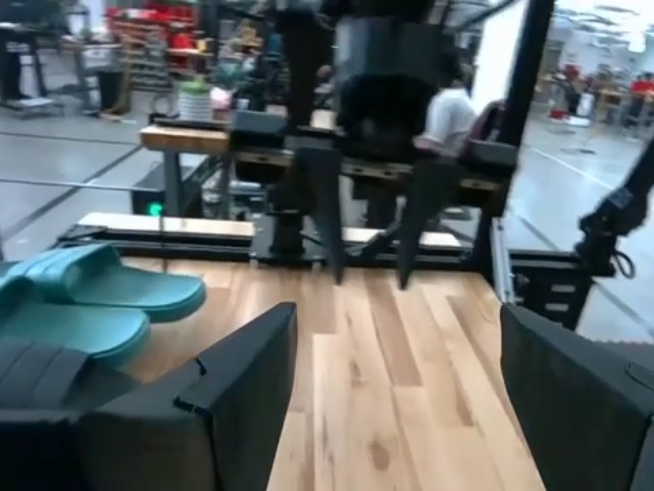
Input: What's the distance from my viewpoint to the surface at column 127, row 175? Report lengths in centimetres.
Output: About 383.5 centimetres.
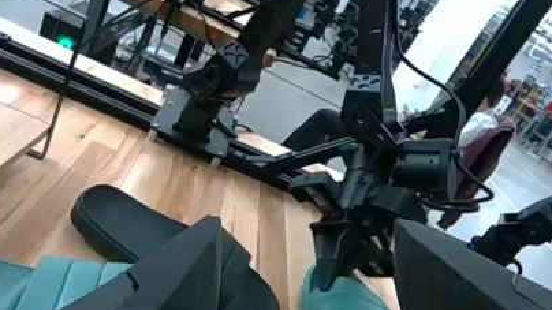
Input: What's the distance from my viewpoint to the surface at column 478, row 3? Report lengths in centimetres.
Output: About 441.5 centimetres.
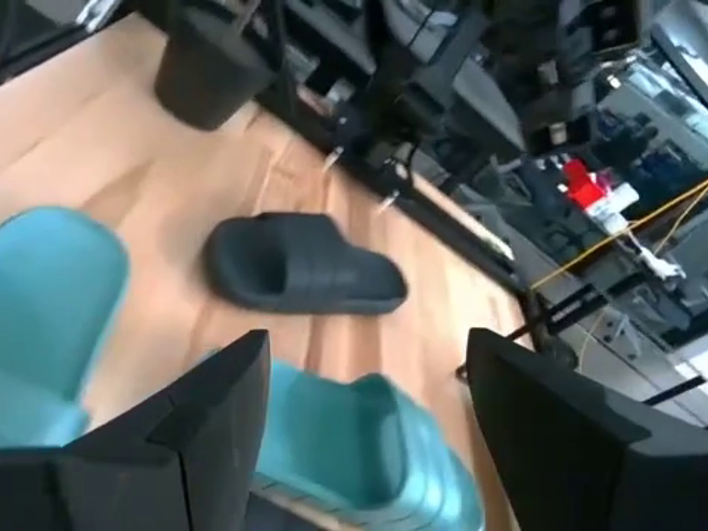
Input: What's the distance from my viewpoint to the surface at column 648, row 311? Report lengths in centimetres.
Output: About 466.7 centimetres.
